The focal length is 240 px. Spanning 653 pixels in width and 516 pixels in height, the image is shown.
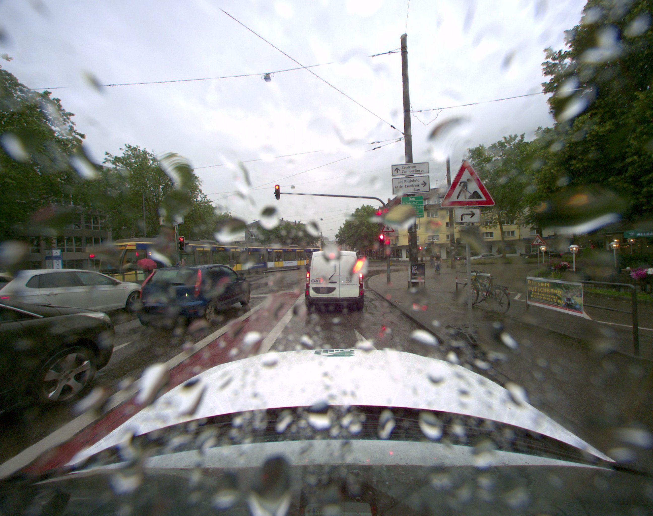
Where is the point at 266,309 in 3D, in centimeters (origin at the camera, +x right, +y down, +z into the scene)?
(-196, 158, 745)

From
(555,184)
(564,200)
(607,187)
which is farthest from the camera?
(564,200)

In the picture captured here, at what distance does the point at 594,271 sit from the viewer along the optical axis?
11.2 m

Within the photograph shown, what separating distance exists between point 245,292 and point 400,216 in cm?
776

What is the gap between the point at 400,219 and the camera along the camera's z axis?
38.6 ft

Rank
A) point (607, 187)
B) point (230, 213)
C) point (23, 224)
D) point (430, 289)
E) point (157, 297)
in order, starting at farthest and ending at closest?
point (230, 213) > point (23, 224) > point (607, 187) > point (430, 289) > point (157, 297)

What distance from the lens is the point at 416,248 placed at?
38.2ft

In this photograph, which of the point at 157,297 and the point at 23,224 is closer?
the point at 157,297

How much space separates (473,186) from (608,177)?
15497 millimetres

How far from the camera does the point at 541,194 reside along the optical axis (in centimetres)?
2028

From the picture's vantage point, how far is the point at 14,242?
3233 centimetres

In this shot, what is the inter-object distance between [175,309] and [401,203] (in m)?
9.66

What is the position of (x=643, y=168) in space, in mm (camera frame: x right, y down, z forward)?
(14739, -4083, 11545)

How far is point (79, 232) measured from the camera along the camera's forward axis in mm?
42821

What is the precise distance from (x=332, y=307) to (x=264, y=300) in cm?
323

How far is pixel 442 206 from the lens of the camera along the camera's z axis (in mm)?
3848

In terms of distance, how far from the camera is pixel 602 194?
1480cm

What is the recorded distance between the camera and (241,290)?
25.5 feet

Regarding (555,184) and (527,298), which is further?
(555,184)

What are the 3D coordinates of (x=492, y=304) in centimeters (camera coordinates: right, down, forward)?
(451, 133, 682)

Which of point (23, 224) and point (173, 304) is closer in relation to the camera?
point (173, 304)

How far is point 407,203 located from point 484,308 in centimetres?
618

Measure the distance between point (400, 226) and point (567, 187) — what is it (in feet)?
38.8
